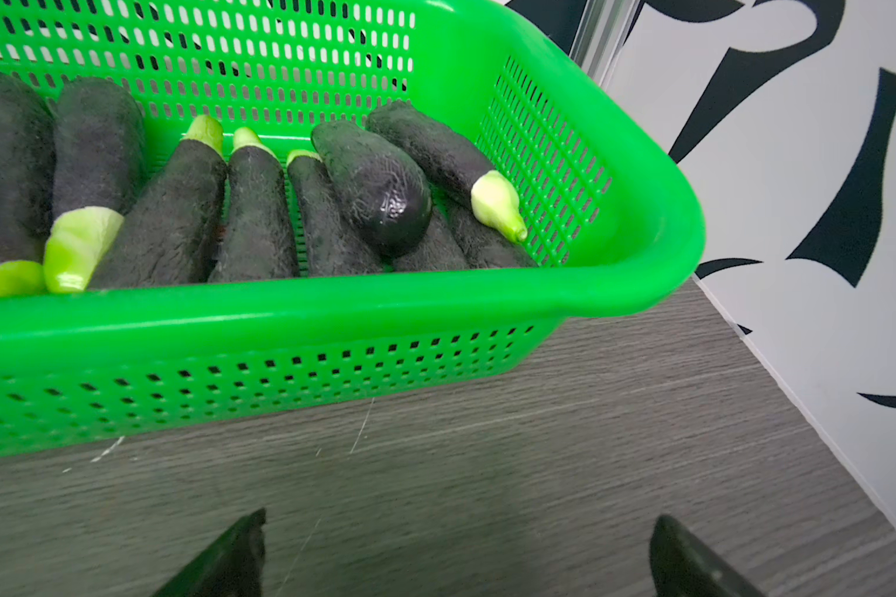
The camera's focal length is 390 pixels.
How much more must the gripper move forward for its fingers to be level with the green basket at <263, 41>?
A: 13 inches B: 8 inches
B
I'm trying to aim at the green basket at <263, 41> — tell me the sideways and up/down shift.
A: left: 5 inches, down: 5 inches B: right: 5 inches, down: 5 inches C: left: 5 inches, up: 5 inches D: right: 5 inches, up: 5 inches
C
